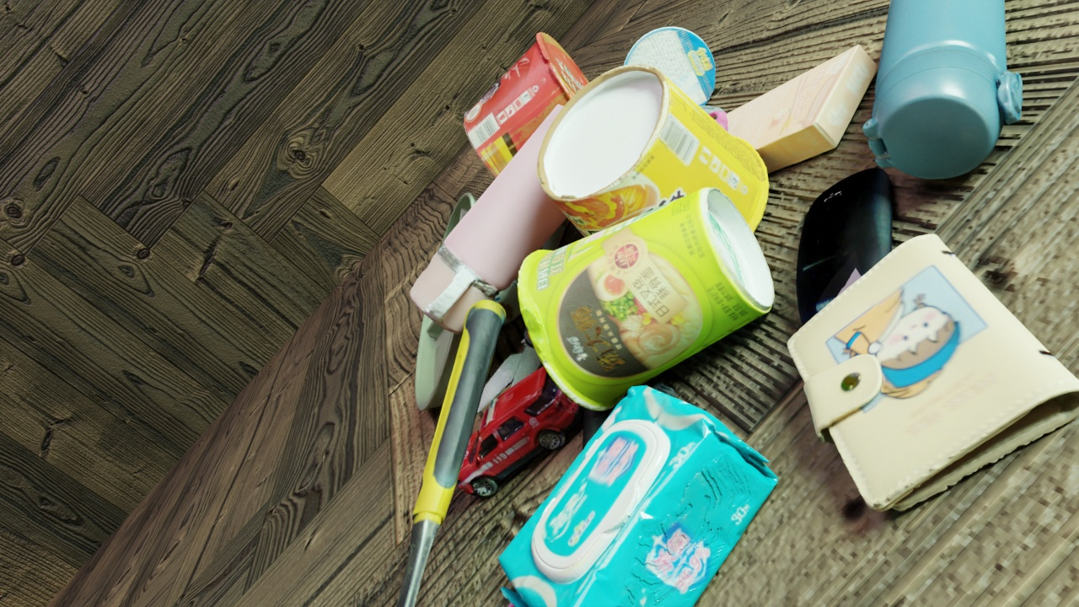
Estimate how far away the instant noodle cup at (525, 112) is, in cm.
74.5
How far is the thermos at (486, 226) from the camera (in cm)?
62.3
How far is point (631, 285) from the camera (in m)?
0.412
